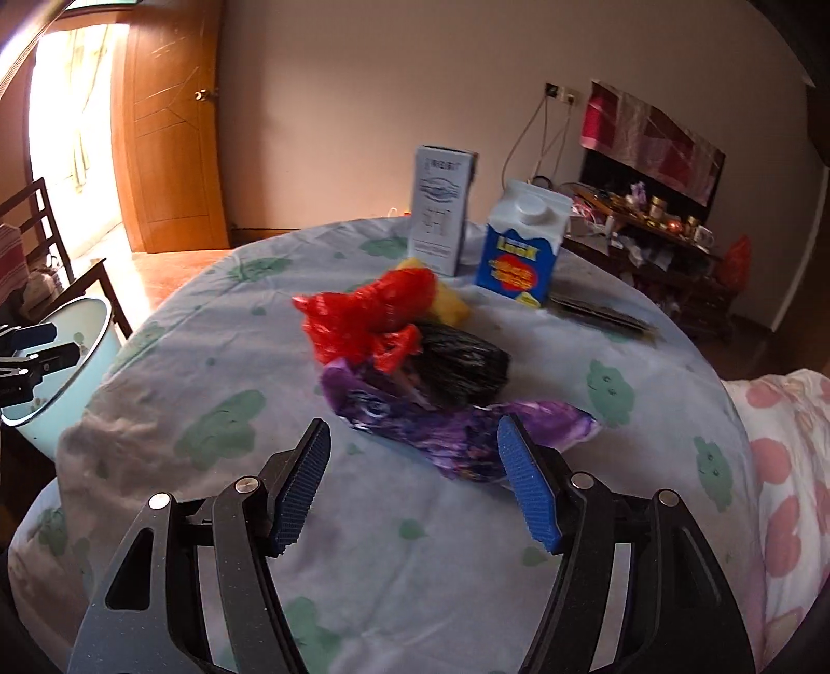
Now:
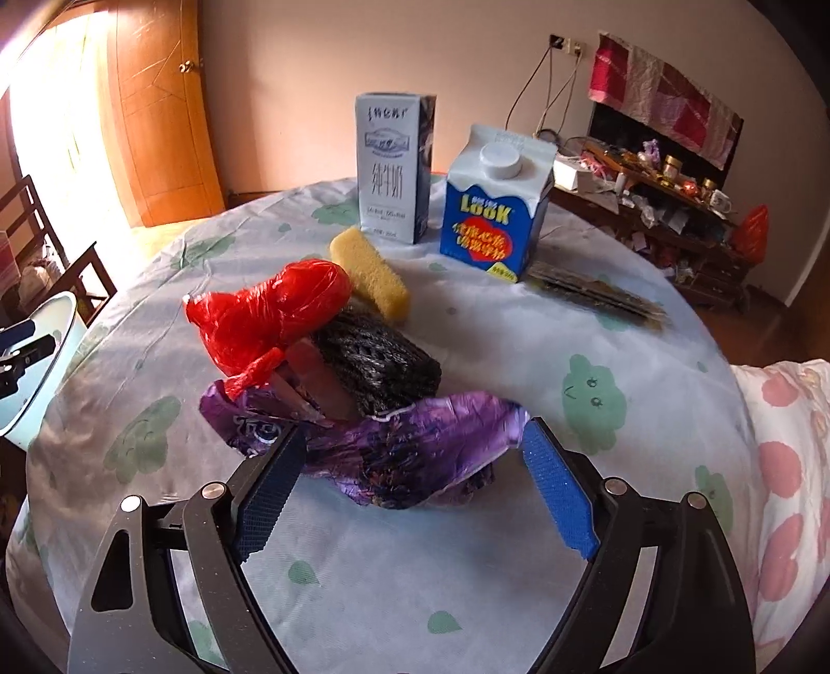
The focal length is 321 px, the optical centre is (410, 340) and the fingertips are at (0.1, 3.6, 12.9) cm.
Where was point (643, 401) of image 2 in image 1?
[646, 391]
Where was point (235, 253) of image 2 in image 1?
[296, 273]
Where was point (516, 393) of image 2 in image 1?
[553, 386]
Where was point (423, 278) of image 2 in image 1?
[468, 302]
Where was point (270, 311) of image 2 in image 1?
[380, 307]
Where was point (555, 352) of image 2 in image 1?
[577, 358]
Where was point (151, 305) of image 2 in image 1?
[215, 310]
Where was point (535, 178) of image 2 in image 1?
[557, 224]
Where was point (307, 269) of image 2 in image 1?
[412, 273]
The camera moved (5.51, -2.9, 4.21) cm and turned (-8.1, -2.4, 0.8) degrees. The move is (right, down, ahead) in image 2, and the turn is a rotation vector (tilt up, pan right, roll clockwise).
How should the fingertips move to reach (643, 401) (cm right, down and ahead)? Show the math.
Same point in image 1: (646, 391)
Lens distortion: large, but it mostly cancels out here
Corrected for the turn = (646, 391) rotated by (8.1, 2.4, -0.8) degrees = (665, 343)
Shift in y = 343 − 401 = -58 px
Pixels from centre = 343 − 340 = 3 px
Depth = (focal length × move down − pixels from centre × move ahead) / shift = (321 × (-2.9) − 3 × 4.21) / (-58) = (-930.9 − 12.63) / (-58) = -943.53 / (-58) = 16.3 cm
Right of the camera ≈ 14.9 cm
Down from the camera ≈ 3.9 cm
Offset = (right, down, depth) − fingertips = (14.9, 3.9, 16.3) − (0.1, 3.6, 12.9) = (14.8, 0.3, 3.4) cm
Between the fingers? no
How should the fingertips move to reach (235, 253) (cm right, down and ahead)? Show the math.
Same point in image 1: (296, 273)
Lens distortion: too large to triangulate
Depth by eye ≈ 25.2 cm
Right of the camera ≈ -15.8 cm
Down from the camera ≈ -7.9 cm
Offset = (right, down, depth) − fingertips = (-15.8, -7.9, 25.2) − (0.1, 3.6, 12.9) = (-15.9, -11.5, 12.3) cm
Between the fingers? no
